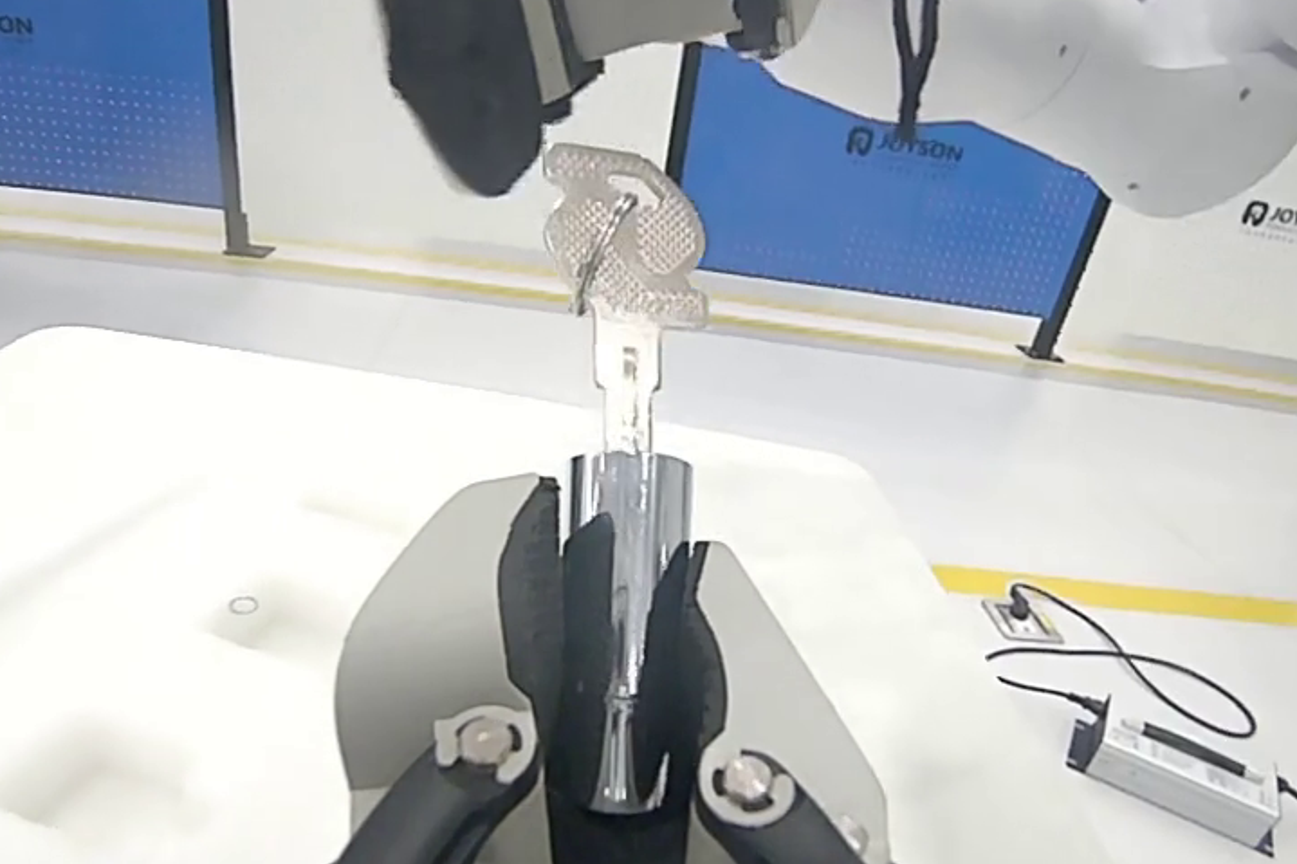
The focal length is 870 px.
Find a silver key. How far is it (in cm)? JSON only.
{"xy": [625, 238], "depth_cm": 13.0}
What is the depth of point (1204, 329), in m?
3.184
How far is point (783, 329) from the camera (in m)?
3.078
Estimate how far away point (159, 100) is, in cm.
275.0
